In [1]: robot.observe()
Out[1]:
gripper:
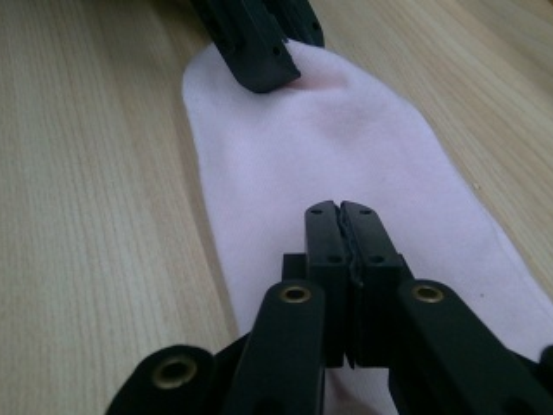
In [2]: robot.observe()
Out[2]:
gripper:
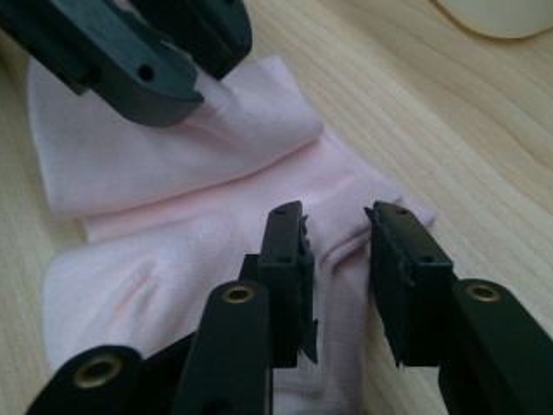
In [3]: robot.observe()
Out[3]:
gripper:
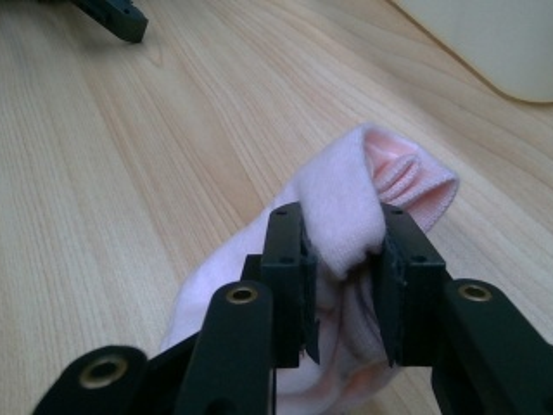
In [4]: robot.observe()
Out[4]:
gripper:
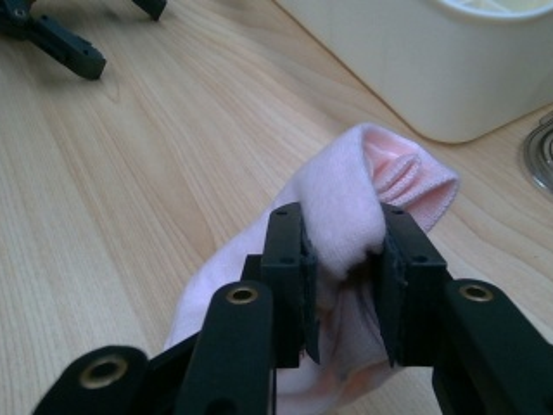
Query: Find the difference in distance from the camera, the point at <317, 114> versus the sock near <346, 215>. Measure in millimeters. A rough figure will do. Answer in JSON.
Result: {"estimate_mm": 139}
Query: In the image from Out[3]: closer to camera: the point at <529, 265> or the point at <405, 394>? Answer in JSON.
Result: {"estimate": "point at <405, 394>"}
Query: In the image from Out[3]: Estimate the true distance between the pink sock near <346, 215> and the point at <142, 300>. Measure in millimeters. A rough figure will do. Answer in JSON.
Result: {"estimate_mm": 98}
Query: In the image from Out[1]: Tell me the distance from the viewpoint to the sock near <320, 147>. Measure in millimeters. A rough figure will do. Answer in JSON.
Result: {"estimate_mm": 117}
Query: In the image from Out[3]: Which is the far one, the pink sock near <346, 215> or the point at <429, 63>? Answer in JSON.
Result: {"estimate": "point at <429, 63>"}
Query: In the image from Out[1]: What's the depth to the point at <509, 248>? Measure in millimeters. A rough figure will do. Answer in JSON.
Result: {"estimate_mm": 108}
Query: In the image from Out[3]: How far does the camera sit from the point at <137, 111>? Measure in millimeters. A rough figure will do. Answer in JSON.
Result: {"estimate_mm": 212}
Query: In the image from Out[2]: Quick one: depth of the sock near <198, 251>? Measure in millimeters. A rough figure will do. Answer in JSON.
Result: {"estimate_mm": 94}
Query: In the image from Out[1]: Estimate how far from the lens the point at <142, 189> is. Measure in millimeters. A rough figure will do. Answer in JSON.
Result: {"estimate_mm": 128}
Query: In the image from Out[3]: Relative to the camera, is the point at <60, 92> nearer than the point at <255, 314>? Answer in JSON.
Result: {"estimate": false}
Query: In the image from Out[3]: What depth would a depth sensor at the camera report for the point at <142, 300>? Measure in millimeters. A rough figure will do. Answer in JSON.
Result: {"estimate_mm": 150}
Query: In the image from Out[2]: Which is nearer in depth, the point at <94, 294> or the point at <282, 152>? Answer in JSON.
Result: {"estimate": "point at <94, 294>"}
